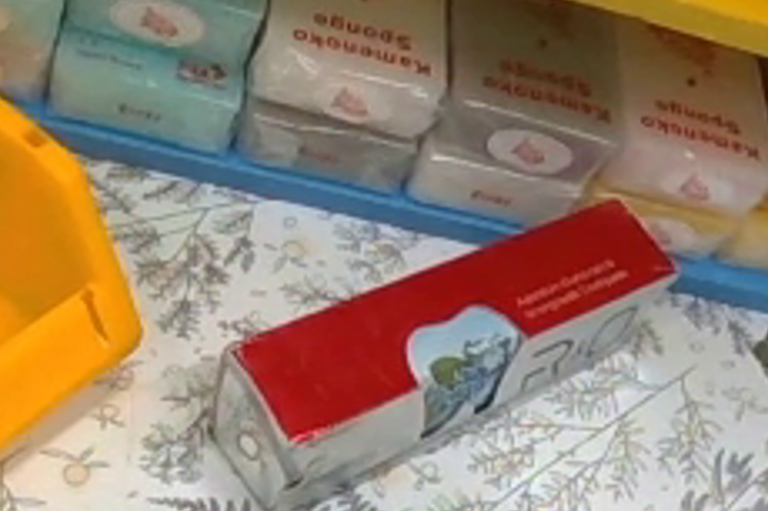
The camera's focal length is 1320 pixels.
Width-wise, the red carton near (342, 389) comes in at 5.8 cm.
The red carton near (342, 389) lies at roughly 43.5 cm from the camera.
